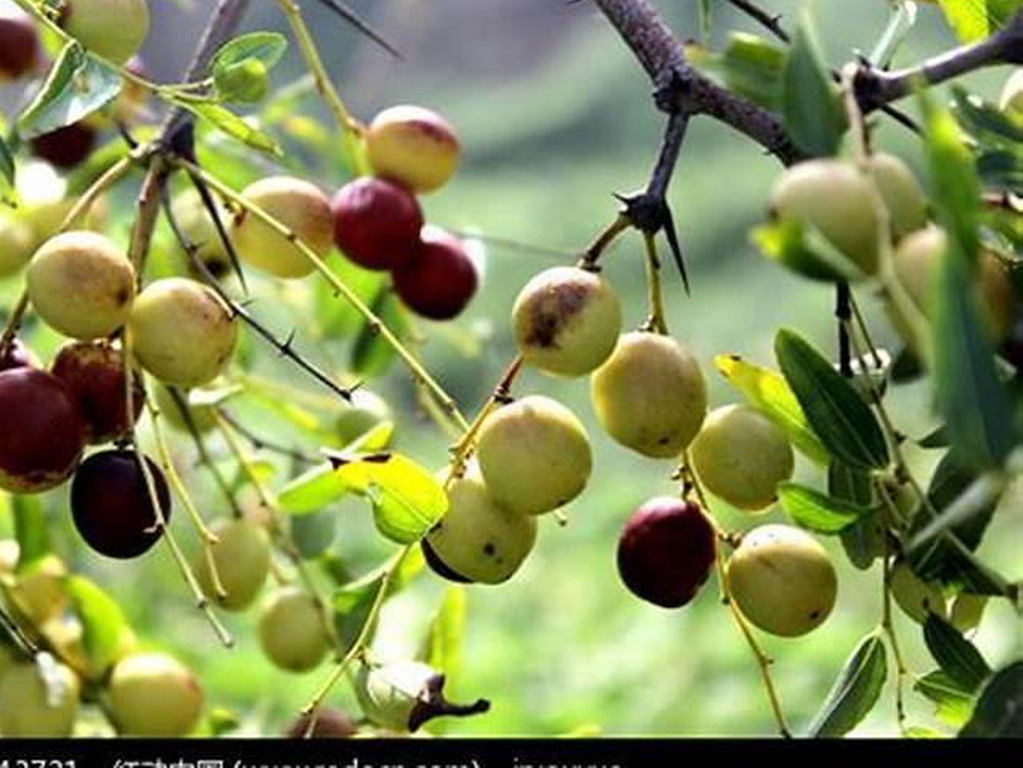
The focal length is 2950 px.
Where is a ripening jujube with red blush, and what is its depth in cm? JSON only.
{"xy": [24, 431], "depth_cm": 48.3}
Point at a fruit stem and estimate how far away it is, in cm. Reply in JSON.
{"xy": [341, 290], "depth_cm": 49.4}
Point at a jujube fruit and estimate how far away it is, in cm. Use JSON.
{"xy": [649, 394], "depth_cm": 47.1}
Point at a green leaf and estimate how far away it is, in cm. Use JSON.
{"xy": [811, 97], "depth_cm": 40.3}
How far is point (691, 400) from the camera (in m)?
0.472
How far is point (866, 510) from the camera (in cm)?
46.0
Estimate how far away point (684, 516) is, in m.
0.494
